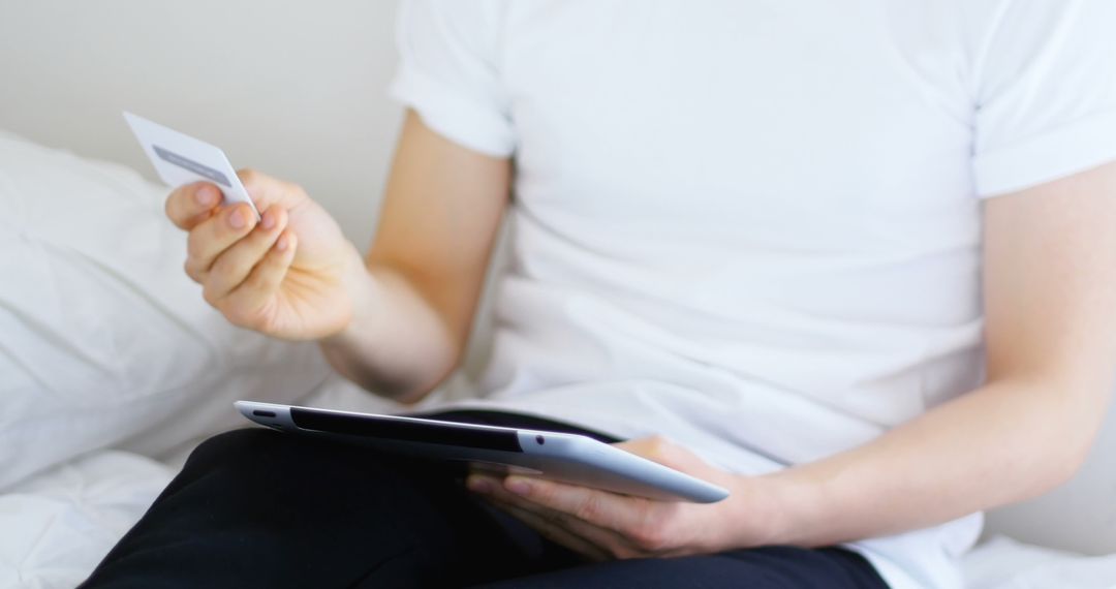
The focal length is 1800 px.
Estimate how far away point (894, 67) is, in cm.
107.3
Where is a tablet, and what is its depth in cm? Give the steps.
Location: (493, 451)
Edges: (236, 404), (727, 494)
Size in pixels = √((727 - 236)² + (494 - 404)²) = 499 px
Actual size ≈ 24.9 cm
Depth = focal length × actual size / size in pixels = 1800 × 24.9 / 499 = 89.8 cm
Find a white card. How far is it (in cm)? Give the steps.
Location: (187, 159)
Edges: (124, 117), (259, 212)
Size in pixels = √((259 - 124)² + (212 - 117)²) = 165 px
Actual size ≈ 8.9 cm
Depth = focal length × actual size / size in pixels = 1800 × 8.9 / 165 = 97.1 cm
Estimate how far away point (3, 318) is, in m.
1.142
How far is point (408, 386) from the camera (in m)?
1.227
